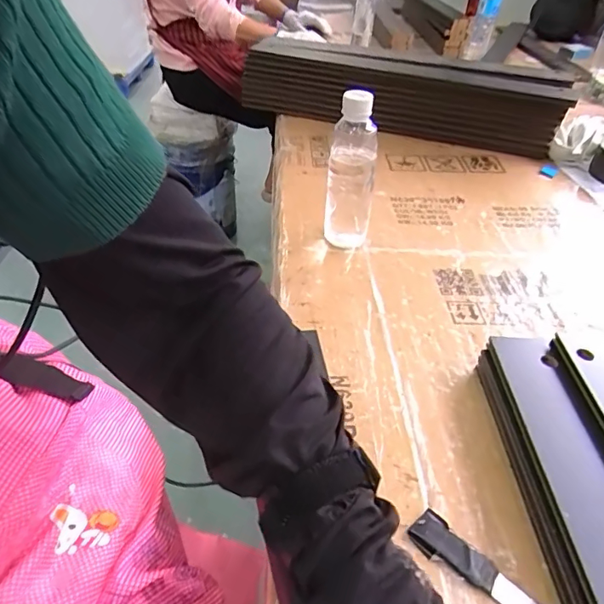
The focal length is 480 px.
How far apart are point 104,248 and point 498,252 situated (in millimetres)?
519

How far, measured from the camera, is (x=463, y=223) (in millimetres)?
661

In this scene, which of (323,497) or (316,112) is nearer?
(323,497)

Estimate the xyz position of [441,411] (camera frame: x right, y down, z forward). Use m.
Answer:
(0.125, 0.098, 0.430)

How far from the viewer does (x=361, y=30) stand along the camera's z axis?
1064mm

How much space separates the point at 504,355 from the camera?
45.0cm

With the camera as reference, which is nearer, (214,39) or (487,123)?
(487,123)

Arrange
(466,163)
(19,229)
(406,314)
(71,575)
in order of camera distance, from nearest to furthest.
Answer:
(19,229) < (71,575) < (406,314) < (466,163)

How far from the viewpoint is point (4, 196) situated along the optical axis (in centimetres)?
19.3

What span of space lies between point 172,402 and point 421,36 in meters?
1.252

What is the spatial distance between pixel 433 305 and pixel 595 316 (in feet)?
0.748

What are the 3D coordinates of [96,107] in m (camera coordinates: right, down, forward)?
(-0.085, -0.080, 0.199)

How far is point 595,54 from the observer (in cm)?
112.4

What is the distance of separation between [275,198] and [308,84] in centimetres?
26.8

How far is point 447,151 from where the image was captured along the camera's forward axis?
2.630 feet

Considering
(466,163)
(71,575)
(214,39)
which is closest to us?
(71,575)

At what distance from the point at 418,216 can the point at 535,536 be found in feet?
1.431

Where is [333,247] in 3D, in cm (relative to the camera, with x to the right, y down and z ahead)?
(3.9, -6.9, 61.3)

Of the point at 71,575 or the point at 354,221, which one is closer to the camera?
the point at 71,575

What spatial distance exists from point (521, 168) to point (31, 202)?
74.5 centimetres

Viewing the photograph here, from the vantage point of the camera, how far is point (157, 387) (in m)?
0.279

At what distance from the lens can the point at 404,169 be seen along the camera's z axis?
77.4cm

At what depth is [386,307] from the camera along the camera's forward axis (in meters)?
0.532
